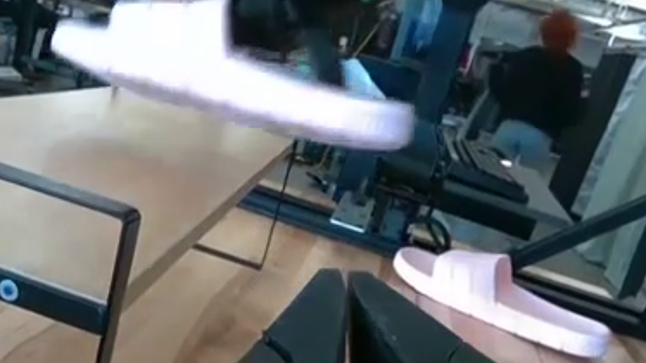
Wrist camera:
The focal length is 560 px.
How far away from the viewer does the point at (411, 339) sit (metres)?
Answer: 0.075 metres.
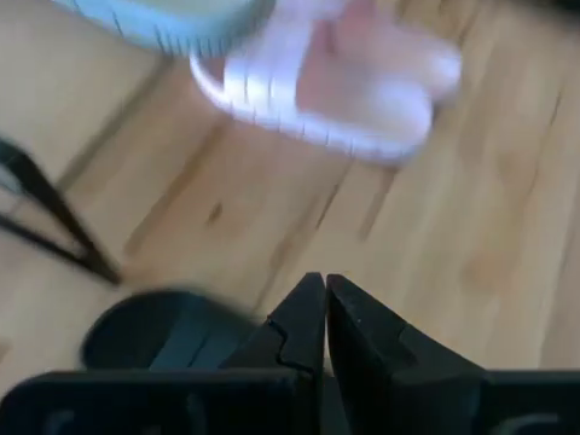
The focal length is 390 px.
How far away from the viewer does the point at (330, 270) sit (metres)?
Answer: 0.335 metres.
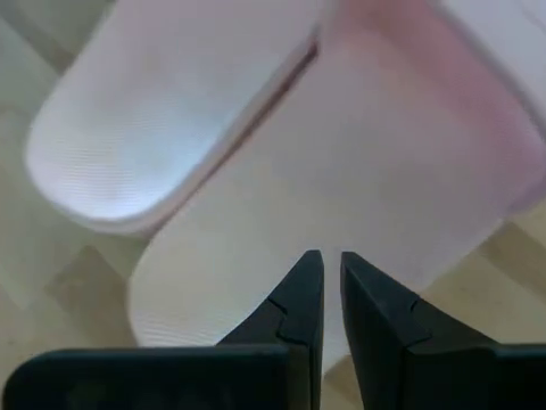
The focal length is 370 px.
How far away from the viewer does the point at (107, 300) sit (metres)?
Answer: 0.168 metres.
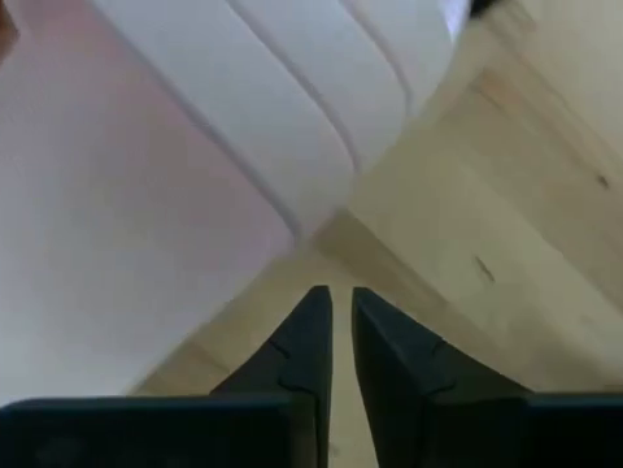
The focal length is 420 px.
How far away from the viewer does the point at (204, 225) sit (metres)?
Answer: 0.150 metres.
